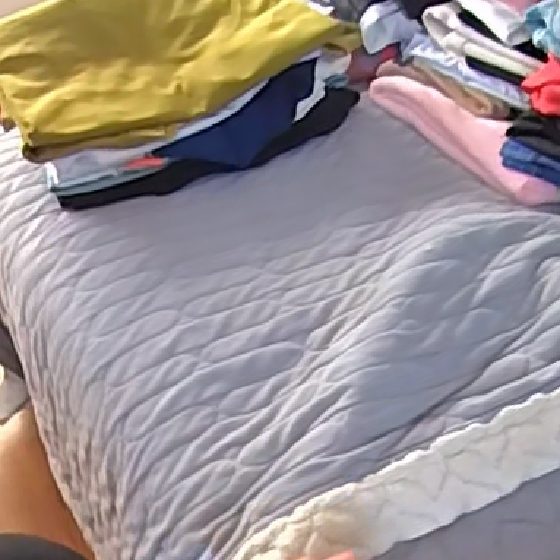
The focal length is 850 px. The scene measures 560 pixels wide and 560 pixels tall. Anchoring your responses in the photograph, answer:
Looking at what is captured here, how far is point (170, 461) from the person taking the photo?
1.860 ft

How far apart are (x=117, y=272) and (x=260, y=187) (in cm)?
16.3

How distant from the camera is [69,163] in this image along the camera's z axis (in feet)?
2.430

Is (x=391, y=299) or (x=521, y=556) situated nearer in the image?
(x=521, y=556)

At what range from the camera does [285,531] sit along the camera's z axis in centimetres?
48.6

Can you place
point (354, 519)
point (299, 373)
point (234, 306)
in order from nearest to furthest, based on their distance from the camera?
point (354, 519)
point (299, 373)
point (234, 306)

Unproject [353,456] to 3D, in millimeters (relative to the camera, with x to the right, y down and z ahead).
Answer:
(44, 106, 509)

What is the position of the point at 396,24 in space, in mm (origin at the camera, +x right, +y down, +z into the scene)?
(119, -260, 867)

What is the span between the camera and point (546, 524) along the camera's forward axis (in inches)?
19.85

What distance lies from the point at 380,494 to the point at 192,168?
1.273ft

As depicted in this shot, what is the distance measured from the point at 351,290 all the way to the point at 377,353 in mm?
86

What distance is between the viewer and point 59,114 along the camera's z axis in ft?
2.445

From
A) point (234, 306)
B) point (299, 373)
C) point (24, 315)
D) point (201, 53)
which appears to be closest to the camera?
point (299, 373)

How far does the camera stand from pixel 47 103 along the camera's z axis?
76.5 centimetres

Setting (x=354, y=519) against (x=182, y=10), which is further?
(x=182, y=10)

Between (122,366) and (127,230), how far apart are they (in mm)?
152

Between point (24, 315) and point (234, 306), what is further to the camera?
point (24, 315)

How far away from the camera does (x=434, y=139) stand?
78.8 cm

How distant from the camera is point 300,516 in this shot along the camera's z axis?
1.600ft

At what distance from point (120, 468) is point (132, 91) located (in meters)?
0.358

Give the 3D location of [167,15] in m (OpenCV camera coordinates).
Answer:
(-0.112, -0.264, 0.857)

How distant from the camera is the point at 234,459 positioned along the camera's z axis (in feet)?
1.775
